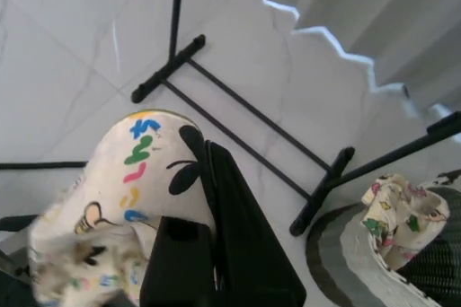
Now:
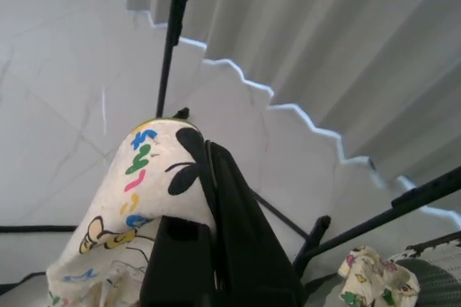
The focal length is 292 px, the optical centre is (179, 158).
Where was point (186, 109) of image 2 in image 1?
[202, 37]
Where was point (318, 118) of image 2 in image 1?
[348, 43]
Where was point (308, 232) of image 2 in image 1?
[330, 164]
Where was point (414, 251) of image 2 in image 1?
[447, 179]
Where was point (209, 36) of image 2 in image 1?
out of view
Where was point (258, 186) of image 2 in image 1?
[279, 117]
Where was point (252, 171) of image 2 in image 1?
[274, 103]
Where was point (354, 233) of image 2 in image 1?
[378, 164]
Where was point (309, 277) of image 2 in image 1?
[328, 208]
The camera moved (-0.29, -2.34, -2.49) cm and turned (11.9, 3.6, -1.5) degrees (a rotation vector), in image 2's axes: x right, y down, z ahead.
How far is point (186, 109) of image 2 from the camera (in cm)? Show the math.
Match in image 1: (202, 37)
Lens distortion: small
Corrected for the turn = (202, 37) rotated by (-11.9, -3.6, 1.5) degrees = (185, 104)
Disparity in y = 104 - 109 = -5 px, too small to triangulate
Estimated depth: about 125.7 cm
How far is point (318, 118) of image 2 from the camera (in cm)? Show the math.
Match in image 1: (348, 43)
Lens distortion: small
Corrected for the turn = (348, 43) rotated by (-11.9, -3.6, 1.5) degrees = (318, 115)
Disparity in y = 115 - 118 = -3 px, too small to triangulate
Estimated depth: about 130.5 cm
